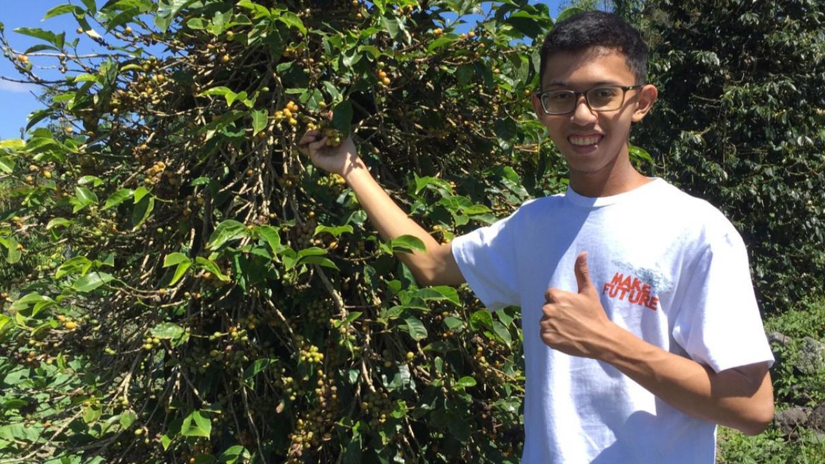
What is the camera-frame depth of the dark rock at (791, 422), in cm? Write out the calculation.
Edge pixels: (773, 419), (808, 419)
Physical size parallel to the image plane: about 21.8 cm
Size in the image = 808 - 773 = 35 px
Focal length: about 760 px
Distance from the camera = focal length * physical size / size in the image = 760 * 21.8 / 35 = 473.4 cm
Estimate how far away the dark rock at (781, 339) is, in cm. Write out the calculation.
Edge pixels: (767, 337), (792, 339)
Physical size parallel to the image plane: about 21.8 cm
Size in the image = sqrt((792 - 767)^2 + (339 - 337)^2) = 25 px
Distance from the camera = focal length * physical size / size in the image = 760 * 21.8 / 25 = 662.7 cm
